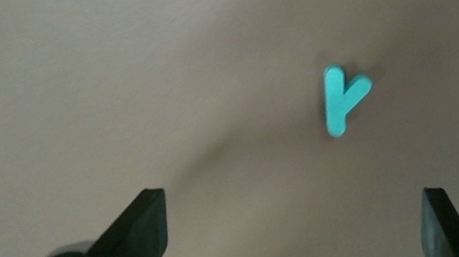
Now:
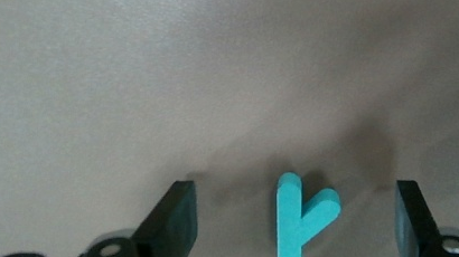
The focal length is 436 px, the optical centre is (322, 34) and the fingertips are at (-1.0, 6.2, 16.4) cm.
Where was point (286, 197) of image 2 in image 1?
[331, 81]
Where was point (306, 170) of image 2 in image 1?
[344, 61]
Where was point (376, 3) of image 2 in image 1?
out of view
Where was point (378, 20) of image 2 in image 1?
out of view
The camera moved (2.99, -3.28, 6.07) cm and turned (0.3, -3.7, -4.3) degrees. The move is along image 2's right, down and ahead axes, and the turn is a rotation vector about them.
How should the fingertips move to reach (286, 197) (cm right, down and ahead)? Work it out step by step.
Same point in image 1: (331, 81)
Lens distortion: small
With the camera's turn undone = (331, 81) rotated by (-0.3, 3.7, 4.3) degrees = (356, 85)
Shift in y = 85 − 197 = -112 px
Pixels from centre = 85 − 34 = 51 px
Depth = (focal length × move down − pixels from centre × move ahead) ÷ shift = (436 × (-3.28) − 51 × 6.07) ÷ (-112) = (-1430.08 − 309.57) ÷ (-112) = -1739.65 ÷ (-112) = 15.5 cm
Right of the camera = (x − centre x) × depth ÷ focal length = (286 − 322) × 15.5 ÷ 436 = -1.3 cm
Down from the camera = (y − centre y) × depth ÷ focal length = (197 − 34) × 15.5 ÷ 436 = 5.8 cm
Offset = (right, down, depth) − fingertips = (-1.3, 5.8, 15.5) − (-1.0, 6.2, 16.4) = (-0.3, -0.4, -0.9) cm
Between the fingers? yes
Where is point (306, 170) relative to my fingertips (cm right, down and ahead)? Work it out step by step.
Same point in image 1: (344, 61)
Lens distortion: small
With the camera's turn undone = (344, 61) rotated by (-0.3, 3.7, 4.3) degrees = (370, 66)
Shift in y = 66 − 170 = -104 px
Pixels from centre = 66 − 34 = 32 px
Depth = (focal length × move down − pixels from centre × move ahead) ÷ shift = (436 × (-3.28) − 32 × 6.07) ÷ (-104) = (-1430.08 − 194.24) ÷ (-104) = -1624.32 ÷ (-104) = 15.6 cm
Right of the camera = (x − centre x) × depth ÷ focal length = (306 − 322) × 15.6 ÷ 436 = -0.6 cm
Down from the camera = (y − centre y) × depth ÷ focal length = (170 − 34) × 15.6 ÷ 436 = 4.9 cm
Offset = (right, down, depth) − fingertips = (-0.6, 4.9, 15.6) − (-1.0, 6.2, 16.4) = (0.4, -1.3, -0.8) cm
Between the fingers? maybe
